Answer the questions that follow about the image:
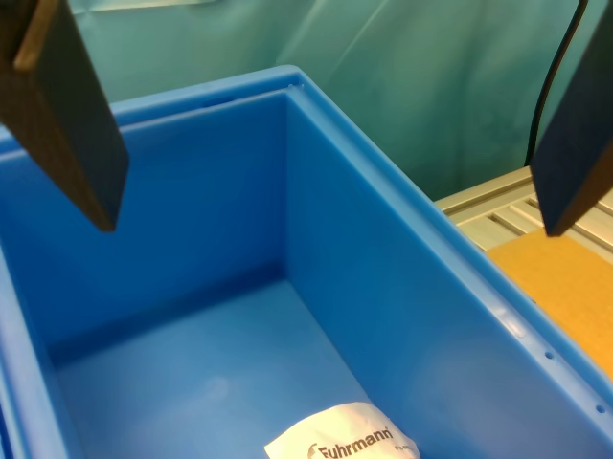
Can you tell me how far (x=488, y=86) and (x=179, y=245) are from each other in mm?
364

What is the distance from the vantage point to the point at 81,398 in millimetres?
296

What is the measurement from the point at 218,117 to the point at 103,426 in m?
0.16

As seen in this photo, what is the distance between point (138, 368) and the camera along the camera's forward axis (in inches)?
12.18

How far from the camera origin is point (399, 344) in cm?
25.1

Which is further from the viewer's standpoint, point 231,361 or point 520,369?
point 231,361

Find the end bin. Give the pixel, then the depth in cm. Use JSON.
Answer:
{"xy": [402, 315], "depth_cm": 23.9}

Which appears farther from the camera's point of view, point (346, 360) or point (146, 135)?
point (346, 360)

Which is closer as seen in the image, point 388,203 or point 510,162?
point 388,203

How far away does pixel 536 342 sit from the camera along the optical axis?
17.6cm

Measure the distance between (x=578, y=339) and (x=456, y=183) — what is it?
282mm

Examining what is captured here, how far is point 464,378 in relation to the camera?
0.21 meters

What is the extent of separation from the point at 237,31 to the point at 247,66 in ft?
0.09

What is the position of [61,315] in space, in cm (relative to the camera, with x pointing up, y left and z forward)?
(-4.2, 12.0, 28.8)

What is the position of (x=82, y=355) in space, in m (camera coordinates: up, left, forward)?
(-0.066, 0.118, 0.310)

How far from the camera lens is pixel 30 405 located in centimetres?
15.1

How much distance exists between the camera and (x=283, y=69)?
10.42 inches

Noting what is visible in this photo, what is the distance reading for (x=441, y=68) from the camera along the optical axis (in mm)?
507
